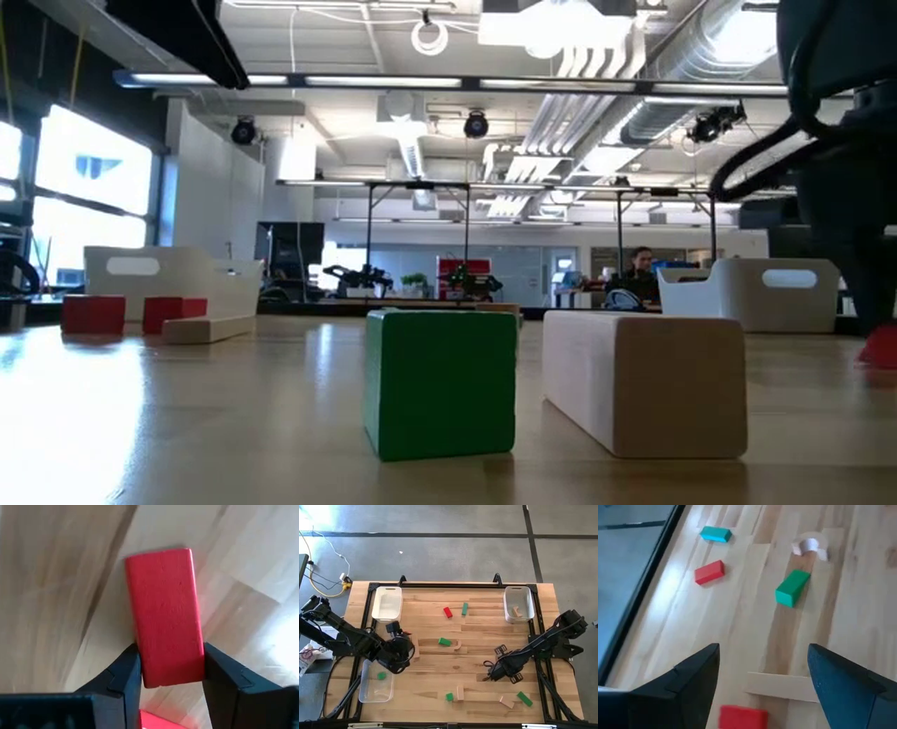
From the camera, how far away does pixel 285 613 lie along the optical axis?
4.44 inches

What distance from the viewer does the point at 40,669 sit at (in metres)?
0.11

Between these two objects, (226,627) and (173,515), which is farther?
(226,627)

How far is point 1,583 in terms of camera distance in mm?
85

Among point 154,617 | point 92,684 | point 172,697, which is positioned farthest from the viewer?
point 172,697

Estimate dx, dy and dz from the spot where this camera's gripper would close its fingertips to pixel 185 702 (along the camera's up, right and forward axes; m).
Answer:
(-0.041, 0.014, 0.030)

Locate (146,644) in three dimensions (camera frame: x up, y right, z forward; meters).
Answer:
(-0.012, -0.001, 0.087)

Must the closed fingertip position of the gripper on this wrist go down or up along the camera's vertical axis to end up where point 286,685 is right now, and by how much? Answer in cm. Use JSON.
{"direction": "down", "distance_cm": 3.1}

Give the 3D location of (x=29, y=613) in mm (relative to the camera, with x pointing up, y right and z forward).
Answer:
(1, -56, 94)

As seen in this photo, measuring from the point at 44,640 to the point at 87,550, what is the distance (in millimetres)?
51

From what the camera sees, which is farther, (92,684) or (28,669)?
(28,669)

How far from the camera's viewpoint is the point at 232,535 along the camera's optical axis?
8.8cm

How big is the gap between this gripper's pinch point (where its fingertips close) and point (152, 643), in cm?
2.5

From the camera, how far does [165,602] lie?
8.5 centimetres

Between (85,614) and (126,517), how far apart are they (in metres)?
0.05

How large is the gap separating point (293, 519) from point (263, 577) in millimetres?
27

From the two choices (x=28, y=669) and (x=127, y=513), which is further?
(x=28, y=669)

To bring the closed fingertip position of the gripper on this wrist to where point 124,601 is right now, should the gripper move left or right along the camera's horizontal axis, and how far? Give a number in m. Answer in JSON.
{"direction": "left", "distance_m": 0.023}

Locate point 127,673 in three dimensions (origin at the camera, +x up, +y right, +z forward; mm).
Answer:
(-20, -8, 72)

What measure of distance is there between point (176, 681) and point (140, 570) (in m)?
0.05

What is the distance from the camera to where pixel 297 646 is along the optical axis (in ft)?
0.42

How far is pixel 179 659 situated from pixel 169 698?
0.06 metres

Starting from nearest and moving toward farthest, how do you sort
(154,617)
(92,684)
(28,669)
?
(92,684)
(154,617)
(28,669)

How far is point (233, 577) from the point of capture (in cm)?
9.8

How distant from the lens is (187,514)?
0.268 feet

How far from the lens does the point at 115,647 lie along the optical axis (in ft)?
0.36
